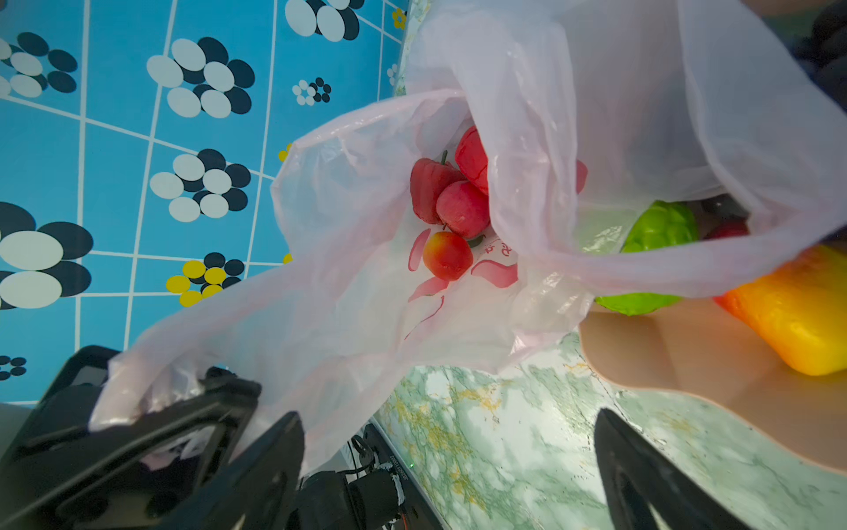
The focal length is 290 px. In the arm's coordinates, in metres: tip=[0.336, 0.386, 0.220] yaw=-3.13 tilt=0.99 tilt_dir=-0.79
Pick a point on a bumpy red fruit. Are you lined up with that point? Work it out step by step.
Bumpy red fruit: pixel (463, 203)
Where the gripper would land if lowered straight down: (601, 368)
Offset right in the picture ~ -0.112 m
Offset up in the picture ~ 0.131 m
Picture right, in the arm's axes = (cos(yaw), sin(yaw)) = (cos(-3.13), sin(-3.13)) = (-1.000, -0.012)
Picture up, in the arm's axes = (-sin(yaw), cos(yaw)) = (0.012, -1.000)
Move = offset right * picture right + offset up * picture up = -0.112 * (-1.000, -0.012) + 0.131 * (0.012, -1.000) = (0.114, -0.130) m
New position = tip + move = (0.336, 0.386) + (0.114, -0.130) = (0.450, 0.256) m
Distance to move = sqrt(0.114**2 + (-0.130)**2) = 0.173 m
Lined up (within 0.02 m)? 0.173 >= 0.02, so no
